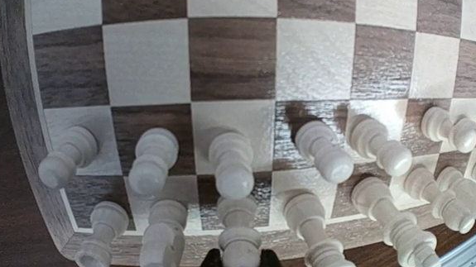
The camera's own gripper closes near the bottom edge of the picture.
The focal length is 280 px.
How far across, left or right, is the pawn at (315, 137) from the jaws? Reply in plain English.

The horizontal offset in the image from the tool tip to the pawn at (315, 137) is 26 mm right.

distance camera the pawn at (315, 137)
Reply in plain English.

In this image, the depth of the pawn at (315, 137) is roughly 98 mm.

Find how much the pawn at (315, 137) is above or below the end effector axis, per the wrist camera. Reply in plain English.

Aligning the fingers with the pawn at (315, 137), as seen in the wrist camera, takes a vertical move of 39 mm up.

